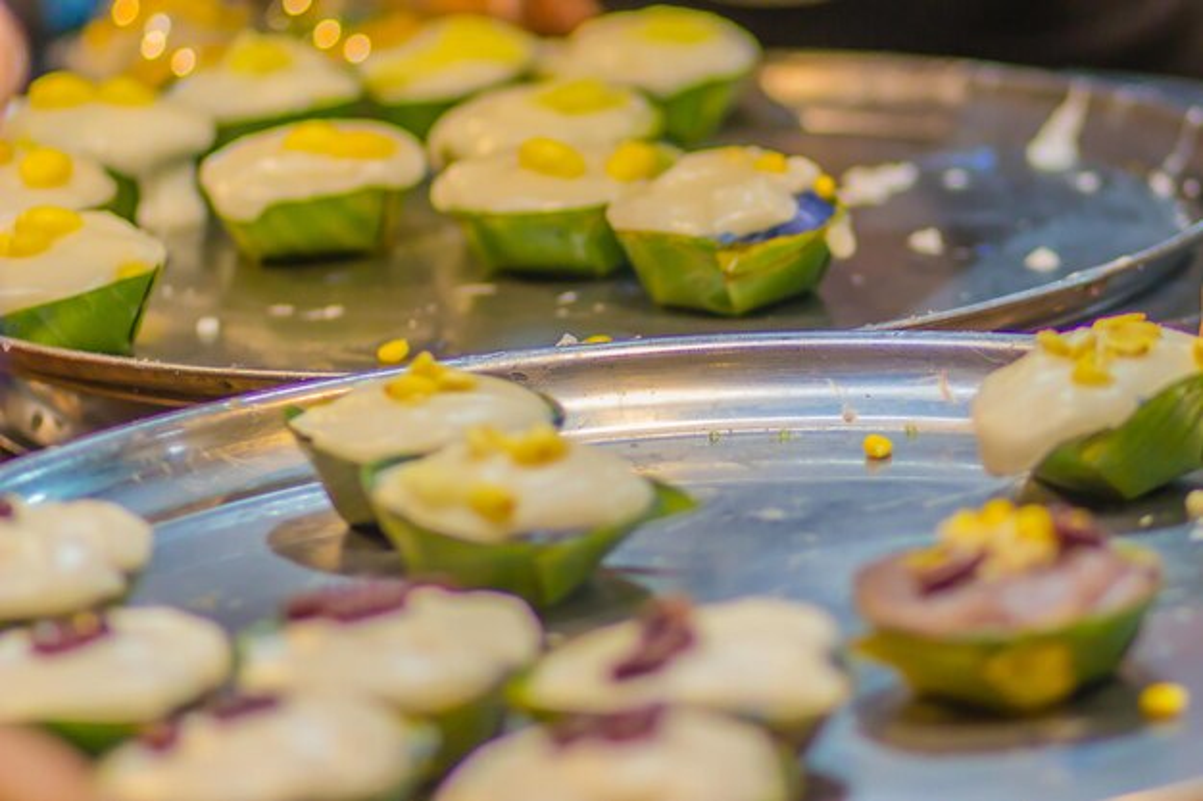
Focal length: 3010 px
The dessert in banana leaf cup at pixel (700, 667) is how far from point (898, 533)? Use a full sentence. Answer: A string stretched from point (898, 533) to the dessert in banana leaf cup at pixel (700, 667) would measure 11.6 cm.
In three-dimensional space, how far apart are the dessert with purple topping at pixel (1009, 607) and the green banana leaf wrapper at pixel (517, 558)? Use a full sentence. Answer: Going straight from the dessert with purple topping at pixel (1009, 607) to the green banana leaf wrapper at pixel (517, 558) covers 10.9 cm.
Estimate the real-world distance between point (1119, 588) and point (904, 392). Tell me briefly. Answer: The estimated distance from point (904, 392) to point (1119, 588) is 16.5 cm.
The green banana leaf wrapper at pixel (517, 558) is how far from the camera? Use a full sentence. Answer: From the lens, the green banana leaf wrapper at pixel (517, 558) is about 62.2 cm away.
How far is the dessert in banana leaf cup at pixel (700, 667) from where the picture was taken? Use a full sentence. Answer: Relative to the camera, the dessert in banana leaf cup at pixel (700, 667) sits at a depth of 55.8 cm.
